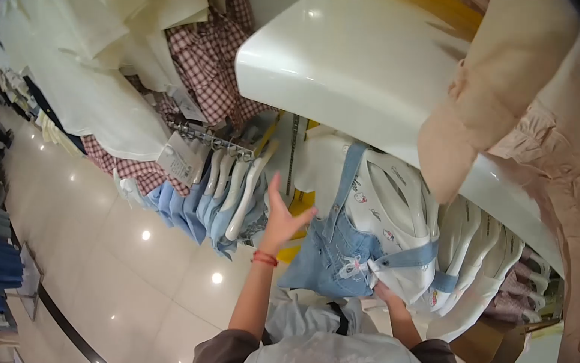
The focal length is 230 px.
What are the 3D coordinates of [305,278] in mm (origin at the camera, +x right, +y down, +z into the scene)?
(48, 297, 669)

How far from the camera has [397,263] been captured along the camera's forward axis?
0.37 m

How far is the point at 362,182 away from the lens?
388mm

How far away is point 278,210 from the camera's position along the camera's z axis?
1.376 ft

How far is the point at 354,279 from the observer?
48.0 cm

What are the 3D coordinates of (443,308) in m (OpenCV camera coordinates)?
(0.286, 0.221, 0.305)

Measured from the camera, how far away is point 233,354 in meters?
0.26

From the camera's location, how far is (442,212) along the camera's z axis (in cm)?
33.7

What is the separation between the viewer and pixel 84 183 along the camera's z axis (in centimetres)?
155.9

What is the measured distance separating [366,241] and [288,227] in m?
0.16

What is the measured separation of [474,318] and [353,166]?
39.1cm

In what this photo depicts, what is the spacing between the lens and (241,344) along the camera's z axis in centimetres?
28.4

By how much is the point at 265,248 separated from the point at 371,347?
0.25 metres

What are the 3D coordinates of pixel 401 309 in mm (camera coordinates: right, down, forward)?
(246, 269, 400)

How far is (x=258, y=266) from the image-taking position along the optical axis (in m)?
0.39

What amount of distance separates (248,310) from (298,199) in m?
0.96
